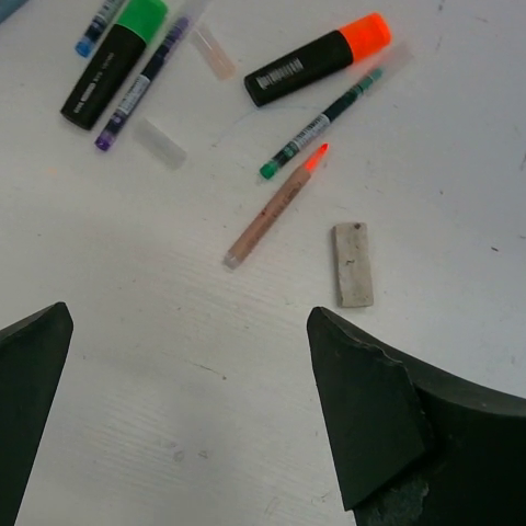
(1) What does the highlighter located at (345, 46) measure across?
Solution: 1.0in or so.
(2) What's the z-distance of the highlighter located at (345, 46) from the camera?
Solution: Roughly 11.5in from the viewpoint.
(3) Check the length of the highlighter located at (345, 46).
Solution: Somewhere around 4.2in.
